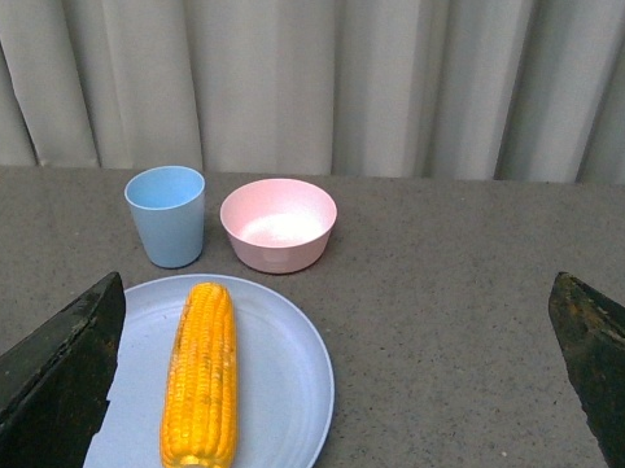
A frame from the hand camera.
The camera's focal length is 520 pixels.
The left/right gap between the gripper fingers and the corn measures 6.2 centimeters to the left.
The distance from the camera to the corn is 32.4 centimeters.
